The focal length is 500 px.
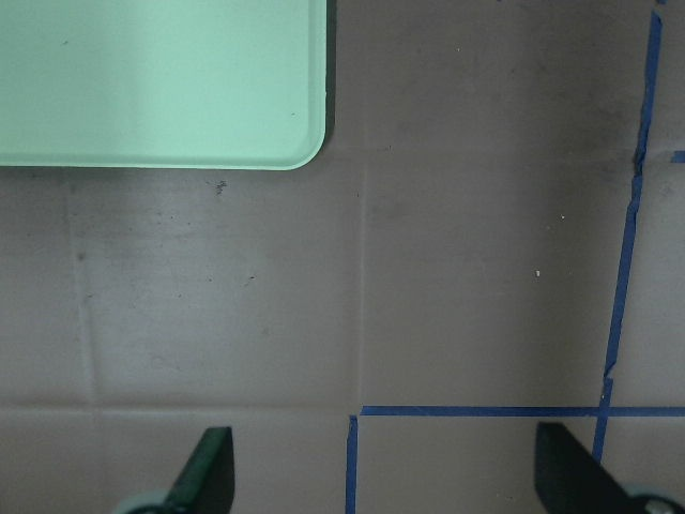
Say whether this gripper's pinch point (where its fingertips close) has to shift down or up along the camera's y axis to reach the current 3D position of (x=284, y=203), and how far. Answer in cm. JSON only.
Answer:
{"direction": "up", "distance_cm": 10.4}

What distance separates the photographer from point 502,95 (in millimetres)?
402

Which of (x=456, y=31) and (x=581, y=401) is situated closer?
(x=456, y=31)

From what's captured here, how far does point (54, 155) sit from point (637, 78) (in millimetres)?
480

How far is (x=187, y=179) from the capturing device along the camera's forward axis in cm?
41.5

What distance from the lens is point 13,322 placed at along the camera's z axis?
17.42 inches

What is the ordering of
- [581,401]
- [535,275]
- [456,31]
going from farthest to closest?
[581,401]
[535,275]
[456,31]

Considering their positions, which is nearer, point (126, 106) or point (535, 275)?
point (126, 106)

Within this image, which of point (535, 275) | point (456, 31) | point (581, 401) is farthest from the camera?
point (581, 401)

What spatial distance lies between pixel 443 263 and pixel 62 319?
34.2 centimetres

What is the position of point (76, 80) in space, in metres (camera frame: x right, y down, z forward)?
(-0.213, -0.142, 0.395)

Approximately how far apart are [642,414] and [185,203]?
0.463 m

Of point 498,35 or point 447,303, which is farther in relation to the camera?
point 447,303

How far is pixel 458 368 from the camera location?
0.457m

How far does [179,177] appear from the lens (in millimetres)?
415

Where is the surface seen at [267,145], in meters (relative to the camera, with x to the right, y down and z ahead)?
(-0.063, -0.093, 0.409)

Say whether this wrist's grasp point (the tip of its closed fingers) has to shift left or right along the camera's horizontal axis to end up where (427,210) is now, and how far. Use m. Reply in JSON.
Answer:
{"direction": "right", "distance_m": 0.059}

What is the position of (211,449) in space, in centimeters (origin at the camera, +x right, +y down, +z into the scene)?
(-3.5, 5.0, 13.0)

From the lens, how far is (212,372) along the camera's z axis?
45.6cm

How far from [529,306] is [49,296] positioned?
425mm

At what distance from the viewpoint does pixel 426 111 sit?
0.404 m

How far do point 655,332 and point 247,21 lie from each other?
44.3 cm

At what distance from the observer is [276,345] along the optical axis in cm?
45.0

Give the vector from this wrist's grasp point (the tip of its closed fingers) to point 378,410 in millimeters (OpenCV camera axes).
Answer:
(20, 85, 306)

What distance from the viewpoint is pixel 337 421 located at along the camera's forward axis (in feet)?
1.537

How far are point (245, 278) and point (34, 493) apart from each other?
306 millimetres

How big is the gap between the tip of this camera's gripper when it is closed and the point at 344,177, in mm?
285
